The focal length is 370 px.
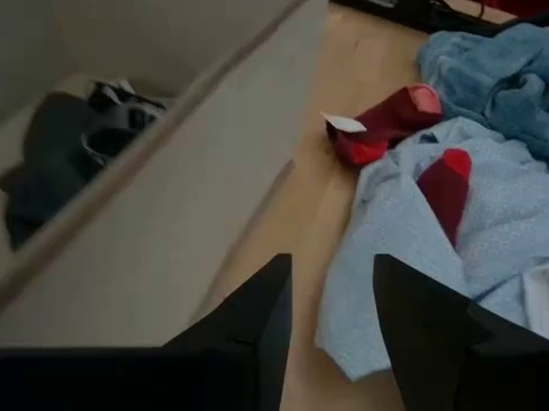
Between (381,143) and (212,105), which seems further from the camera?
(381,143)

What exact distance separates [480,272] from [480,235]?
0.036 meters

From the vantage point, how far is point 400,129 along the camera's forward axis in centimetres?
43.1

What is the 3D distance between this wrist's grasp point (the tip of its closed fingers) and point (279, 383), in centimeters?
3.5

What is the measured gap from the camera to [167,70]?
0.383 meters

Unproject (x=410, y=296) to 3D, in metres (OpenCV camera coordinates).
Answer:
(0.029, 0.020, 0.078)

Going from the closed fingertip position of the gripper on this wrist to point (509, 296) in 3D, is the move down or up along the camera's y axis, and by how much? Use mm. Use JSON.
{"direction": "down", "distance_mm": 45}

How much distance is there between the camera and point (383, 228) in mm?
284

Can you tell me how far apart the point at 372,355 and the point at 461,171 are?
16.9cm

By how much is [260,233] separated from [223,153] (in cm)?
16.9

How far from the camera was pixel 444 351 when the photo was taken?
0.064 meters

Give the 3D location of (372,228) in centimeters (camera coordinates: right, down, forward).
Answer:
(7.8, 1.9, 28.8)

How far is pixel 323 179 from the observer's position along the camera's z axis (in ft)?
1.342

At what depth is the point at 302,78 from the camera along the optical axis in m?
0.284

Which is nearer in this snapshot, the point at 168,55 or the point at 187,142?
the point at 187,142

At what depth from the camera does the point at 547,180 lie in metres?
0.305

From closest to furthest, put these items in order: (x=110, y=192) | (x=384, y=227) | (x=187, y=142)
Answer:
(x=110, y=192)
(x=187, y=142)
(x=384, y=227)

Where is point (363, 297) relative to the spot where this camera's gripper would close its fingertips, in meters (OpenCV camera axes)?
(0.044, 0.044, 0.147)

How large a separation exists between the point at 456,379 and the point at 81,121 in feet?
1.164

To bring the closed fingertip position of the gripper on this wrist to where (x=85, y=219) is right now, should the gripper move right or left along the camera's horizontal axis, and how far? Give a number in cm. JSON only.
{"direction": "left", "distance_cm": 7.5}

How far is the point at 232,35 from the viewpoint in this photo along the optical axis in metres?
0.321

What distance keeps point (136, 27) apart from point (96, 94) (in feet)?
0.240

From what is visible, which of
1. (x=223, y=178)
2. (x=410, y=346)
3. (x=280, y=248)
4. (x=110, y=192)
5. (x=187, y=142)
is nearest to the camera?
(x=410, y=346)

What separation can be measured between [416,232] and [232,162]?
149 mm

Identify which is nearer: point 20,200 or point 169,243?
point 169,243

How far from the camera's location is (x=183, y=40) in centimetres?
34.8

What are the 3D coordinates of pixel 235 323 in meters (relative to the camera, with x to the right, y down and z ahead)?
(-0.007, 0.021, 0.066)
